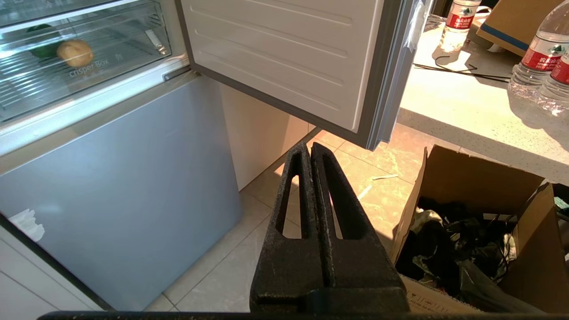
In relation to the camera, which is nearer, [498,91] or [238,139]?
[498,91]

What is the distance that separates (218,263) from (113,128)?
0.784m

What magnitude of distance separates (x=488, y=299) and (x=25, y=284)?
1368 millimetres

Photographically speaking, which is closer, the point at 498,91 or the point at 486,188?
the point at 498,91

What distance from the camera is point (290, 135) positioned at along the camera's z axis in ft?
5.171

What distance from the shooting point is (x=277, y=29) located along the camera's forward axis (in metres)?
0.541

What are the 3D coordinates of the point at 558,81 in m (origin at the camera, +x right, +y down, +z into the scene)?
(0.534, -0.159, 0.548)

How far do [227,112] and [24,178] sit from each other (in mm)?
645

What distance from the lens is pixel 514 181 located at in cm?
112.3

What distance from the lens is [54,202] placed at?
2.155 feet

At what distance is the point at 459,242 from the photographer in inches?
47.47

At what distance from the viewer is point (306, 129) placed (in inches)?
66.95

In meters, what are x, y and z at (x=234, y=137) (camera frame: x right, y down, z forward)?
(-0.214, -0.101, 1.186)

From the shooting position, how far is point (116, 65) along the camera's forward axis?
0.721 m

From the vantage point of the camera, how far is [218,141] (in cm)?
101.7

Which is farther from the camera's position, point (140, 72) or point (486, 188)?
point (486, 188)

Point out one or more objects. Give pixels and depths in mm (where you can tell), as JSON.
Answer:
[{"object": "clear crisper drawer", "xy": [85, 75]}, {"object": "floor tiles", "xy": [222, 271], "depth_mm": 1229}, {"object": "green bell pepper", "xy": [42, 48], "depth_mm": 592}]

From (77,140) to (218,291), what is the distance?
81.2 centimetres
